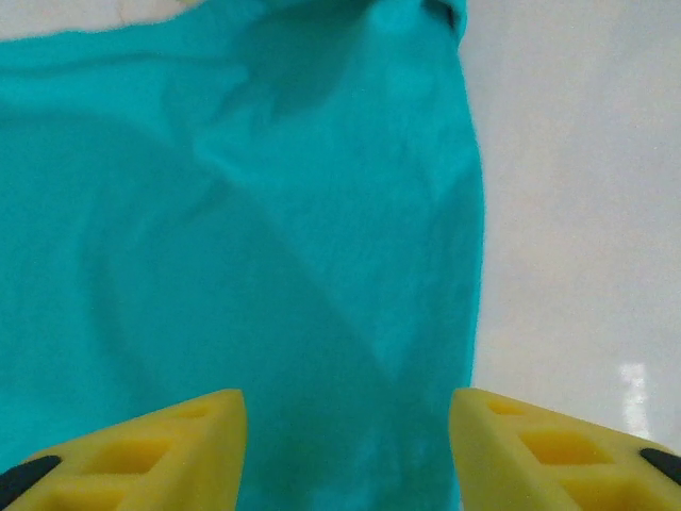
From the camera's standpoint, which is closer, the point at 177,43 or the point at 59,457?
the point at 59,457

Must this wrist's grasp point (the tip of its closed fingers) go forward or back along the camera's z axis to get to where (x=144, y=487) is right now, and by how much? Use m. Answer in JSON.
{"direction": "back", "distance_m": 0.036}

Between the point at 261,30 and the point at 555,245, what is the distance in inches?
6.08

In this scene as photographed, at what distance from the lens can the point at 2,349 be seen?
0.470 ft

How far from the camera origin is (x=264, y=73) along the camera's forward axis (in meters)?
0.179

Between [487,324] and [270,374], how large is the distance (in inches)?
2.60

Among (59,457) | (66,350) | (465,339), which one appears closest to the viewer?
(59,457)

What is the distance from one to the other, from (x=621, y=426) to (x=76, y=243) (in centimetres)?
18.8

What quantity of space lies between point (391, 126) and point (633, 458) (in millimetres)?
125

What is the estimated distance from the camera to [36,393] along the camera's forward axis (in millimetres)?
137

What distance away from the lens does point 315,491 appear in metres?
0.111

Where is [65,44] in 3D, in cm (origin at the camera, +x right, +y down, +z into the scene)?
(-14.2, -10.8, 21.3)

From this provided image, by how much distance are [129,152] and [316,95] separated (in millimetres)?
83

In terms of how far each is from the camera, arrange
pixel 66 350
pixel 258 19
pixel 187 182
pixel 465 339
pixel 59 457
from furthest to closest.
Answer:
pixel 258 19
pixel 187 182
pixel 66 350
pixel 465 339
pixel 59 457

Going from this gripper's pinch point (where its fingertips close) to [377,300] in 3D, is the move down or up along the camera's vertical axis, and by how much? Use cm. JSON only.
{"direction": "up", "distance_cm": 2.1}

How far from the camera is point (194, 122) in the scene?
6.85 inches

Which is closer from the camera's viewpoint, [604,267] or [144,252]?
[604,267]

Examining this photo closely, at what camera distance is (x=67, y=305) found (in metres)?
0.148

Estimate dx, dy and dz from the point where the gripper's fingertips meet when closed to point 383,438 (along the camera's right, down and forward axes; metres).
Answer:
(0.010, 0.015, 0.020)

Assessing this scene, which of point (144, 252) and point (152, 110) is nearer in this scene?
point (144, 252)

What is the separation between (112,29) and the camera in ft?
0.694

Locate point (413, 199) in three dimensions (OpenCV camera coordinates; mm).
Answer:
(25, -19, 142)

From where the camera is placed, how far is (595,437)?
0.224 feet

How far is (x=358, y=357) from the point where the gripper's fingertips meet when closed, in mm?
31

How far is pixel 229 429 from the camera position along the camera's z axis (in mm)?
83

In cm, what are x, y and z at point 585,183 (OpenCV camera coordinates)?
(8.0, -2.3, 13.5)
